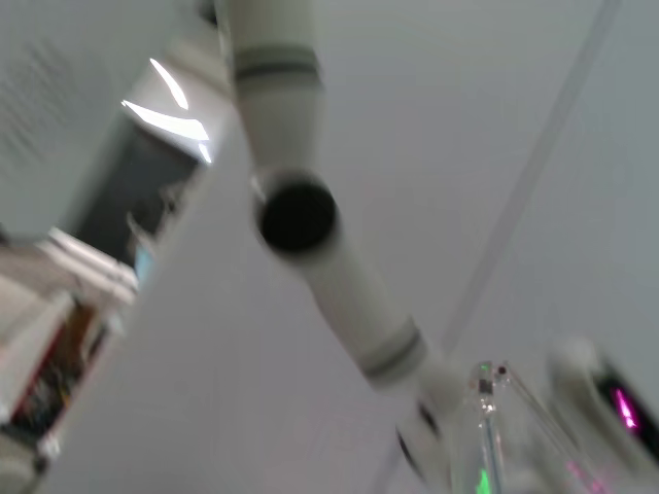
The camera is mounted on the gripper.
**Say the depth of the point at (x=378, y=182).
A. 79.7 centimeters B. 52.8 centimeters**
A

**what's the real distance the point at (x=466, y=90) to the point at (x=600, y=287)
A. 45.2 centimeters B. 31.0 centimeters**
B

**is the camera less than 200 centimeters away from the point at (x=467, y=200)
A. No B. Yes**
B

